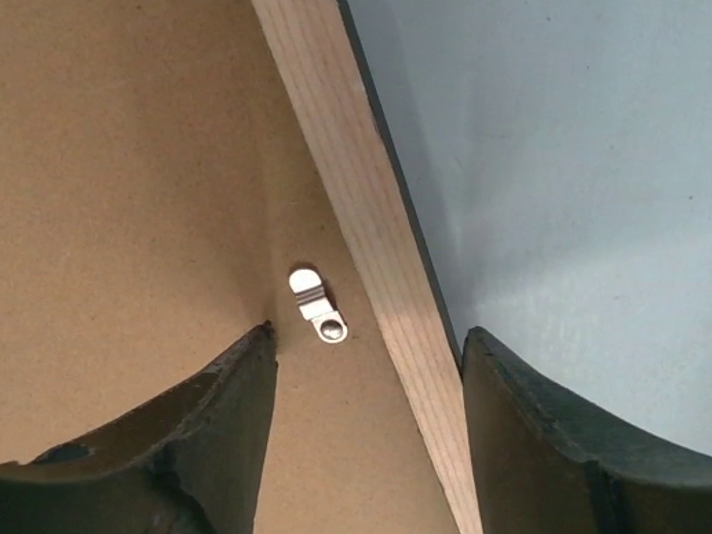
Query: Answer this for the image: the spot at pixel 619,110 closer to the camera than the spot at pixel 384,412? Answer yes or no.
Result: yes
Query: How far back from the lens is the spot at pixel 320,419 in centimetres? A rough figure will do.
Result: about 17 cm
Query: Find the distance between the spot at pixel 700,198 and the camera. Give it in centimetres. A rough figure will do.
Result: about 14 cm
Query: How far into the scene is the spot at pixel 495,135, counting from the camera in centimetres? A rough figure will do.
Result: about 14 cm
